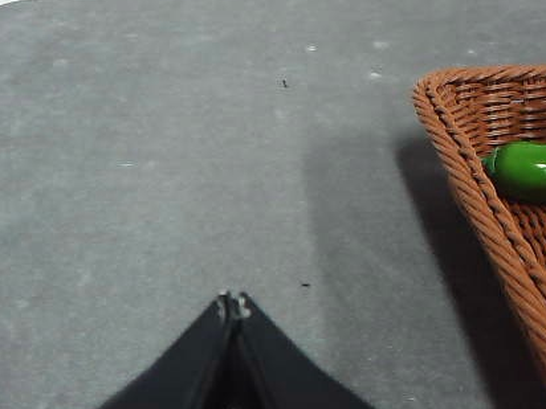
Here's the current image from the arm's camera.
- in the picture how much farther away point 532,69 is than point 418,403
Report lengths in inches.
- 4.6 inches
- in the picture how much farther away point 533,156 is than point 240,332
Report lengths in inches.
- 8.9 inches
- Estimate how far from the lens point 529,148 is. Report lengths in inches.
- 13.4 inches
- Can you measure point 532,69 to point 533,156, in inches?
- 2.5 inches
